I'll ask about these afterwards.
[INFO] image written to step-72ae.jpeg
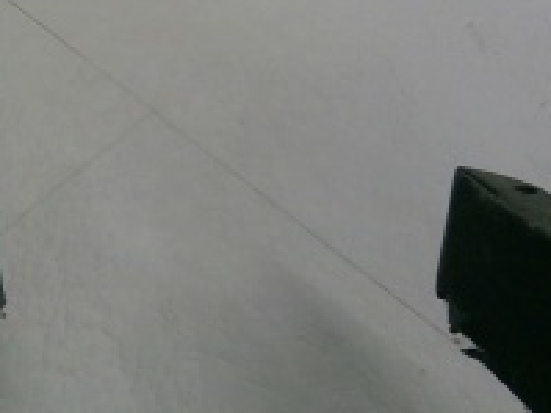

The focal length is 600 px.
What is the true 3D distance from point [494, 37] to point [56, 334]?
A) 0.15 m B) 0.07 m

A

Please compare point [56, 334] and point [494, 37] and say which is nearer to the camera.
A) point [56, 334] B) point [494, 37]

A

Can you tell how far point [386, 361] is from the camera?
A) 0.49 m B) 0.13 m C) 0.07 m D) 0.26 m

B

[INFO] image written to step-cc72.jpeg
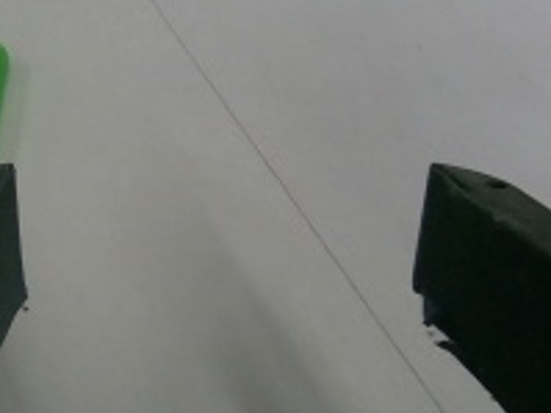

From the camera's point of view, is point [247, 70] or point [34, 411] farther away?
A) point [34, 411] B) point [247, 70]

B

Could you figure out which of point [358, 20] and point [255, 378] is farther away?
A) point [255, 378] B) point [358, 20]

B

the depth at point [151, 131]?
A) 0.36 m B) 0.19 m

B

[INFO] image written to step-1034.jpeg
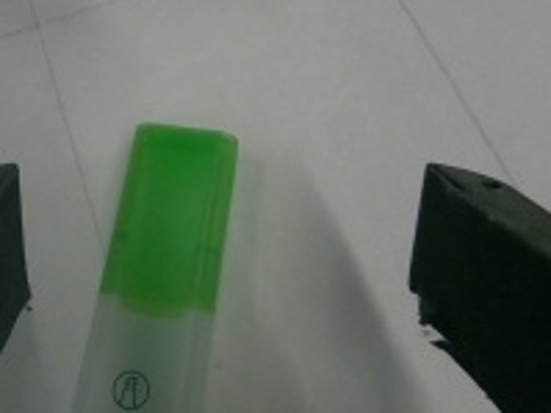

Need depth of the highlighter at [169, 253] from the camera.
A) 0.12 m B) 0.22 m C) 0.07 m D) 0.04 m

A

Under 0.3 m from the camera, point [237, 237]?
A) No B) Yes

B

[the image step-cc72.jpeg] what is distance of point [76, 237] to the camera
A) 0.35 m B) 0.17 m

B

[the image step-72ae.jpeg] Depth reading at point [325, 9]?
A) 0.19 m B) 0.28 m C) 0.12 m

A

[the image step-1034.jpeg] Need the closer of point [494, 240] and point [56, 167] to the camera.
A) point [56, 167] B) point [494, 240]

B

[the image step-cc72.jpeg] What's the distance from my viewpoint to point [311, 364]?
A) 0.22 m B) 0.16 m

B

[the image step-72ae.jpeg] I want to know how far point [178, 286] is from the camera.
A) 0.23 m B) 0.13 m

B

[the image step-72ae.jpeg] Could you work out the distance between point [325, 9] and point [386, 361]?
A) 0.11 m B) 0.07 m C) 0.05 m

A

